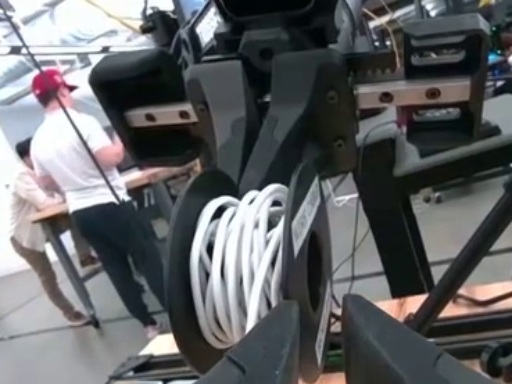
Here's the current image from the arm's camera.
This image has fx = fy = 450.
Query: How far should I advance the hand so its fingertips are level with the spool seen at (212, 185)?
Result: 4.7 centimeters.
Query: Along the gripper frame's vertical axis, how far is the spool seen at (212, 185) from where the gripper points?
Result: 2.2 centimeters up.
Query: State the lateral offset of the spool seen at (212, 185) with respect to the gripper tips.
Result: 3.4 centimeters left.
